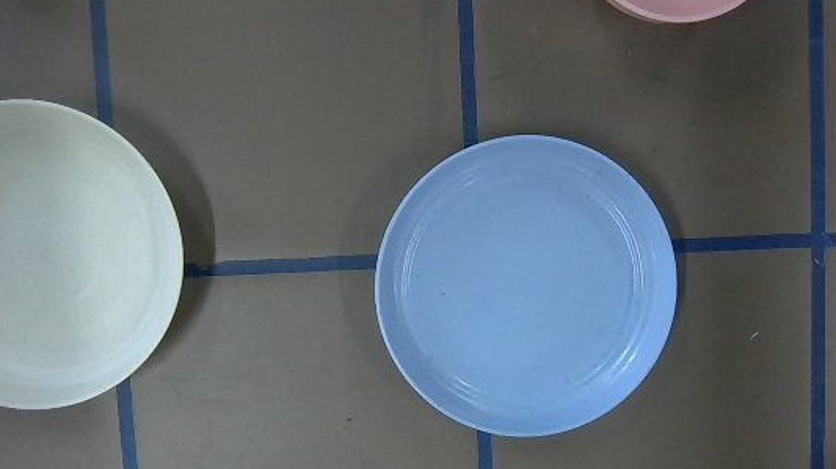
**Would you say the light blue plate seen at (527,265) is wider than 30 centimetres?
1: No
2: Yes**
1

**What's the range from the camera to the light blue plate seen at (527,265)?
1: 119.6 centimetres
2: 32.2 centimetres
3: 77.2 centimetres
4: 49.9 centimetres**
4

